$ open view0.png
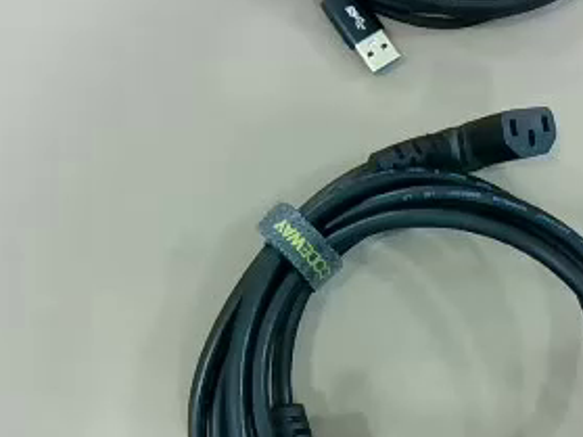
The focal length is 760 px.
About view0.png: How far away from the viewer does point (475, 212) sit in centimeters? Approx. 23 cm.
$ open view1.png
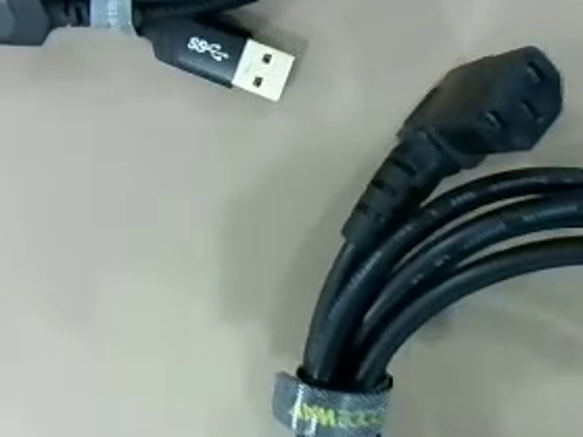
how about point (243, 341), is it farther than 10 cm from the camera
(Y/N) Y.
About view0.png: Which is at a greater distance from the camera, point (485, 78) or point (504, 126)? Point (485, 78).
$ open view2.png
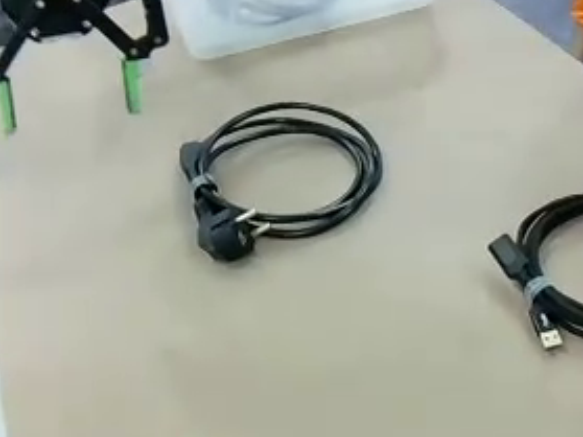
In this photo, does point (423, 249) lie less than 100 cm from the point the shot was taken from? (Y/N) Y.
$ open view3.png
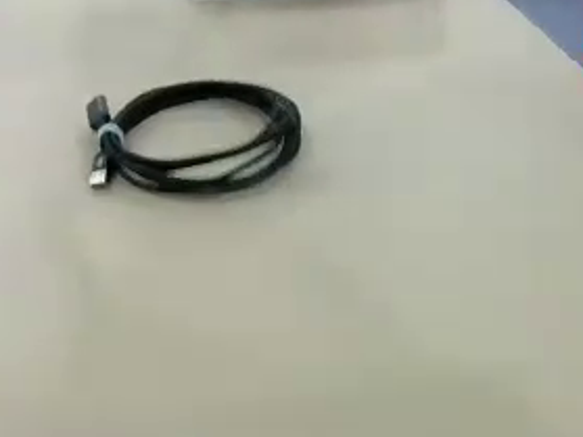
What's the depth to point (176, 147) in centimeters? Approx. 57 cm.
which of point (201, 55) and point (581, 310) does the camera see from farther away Point (201, 55).
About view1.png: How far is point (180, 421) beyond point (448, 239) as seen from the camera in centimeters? Approx. 5 cm.
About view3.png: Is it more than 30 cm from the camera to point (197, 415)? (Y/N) Y.
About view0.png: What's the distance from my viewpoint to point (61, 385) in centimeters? Approx. 25 cm.
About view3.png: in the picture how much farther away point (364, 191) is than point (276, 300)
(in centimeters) Approx. 8 cm.
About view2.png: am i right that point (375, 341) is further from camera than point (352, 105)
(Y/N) N.
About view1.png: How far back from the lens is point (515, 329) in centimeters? Approx. 19 cm.
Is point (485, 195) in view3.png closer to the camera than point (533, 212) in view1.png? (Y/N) N.
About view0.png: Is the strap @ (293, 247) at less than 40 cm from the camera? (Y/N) Y.
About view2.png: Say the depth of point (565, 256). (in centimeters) Approx. 53 cm.
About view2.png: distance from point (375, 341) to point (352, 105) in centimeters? Approx. 29 cm.
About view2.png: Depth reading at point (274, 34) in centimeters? Approx. 81 cm.
